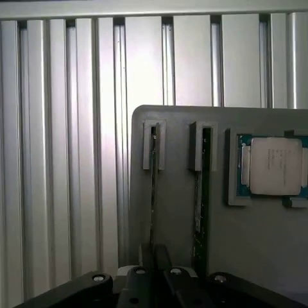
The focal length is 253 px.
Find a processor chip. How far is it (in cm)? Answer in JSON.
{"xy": [275, 165], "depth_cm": 18.3}
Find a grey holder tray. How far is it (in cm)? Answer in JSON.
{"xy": [178, 224], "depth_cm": 19.8}
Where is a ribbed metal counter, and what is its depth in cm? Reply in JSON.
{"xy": [70, 160], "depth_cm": 21.0}
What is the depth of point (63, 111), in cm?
20.9
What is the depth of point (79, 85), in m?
0.208
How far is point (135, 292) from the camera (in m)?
0.091
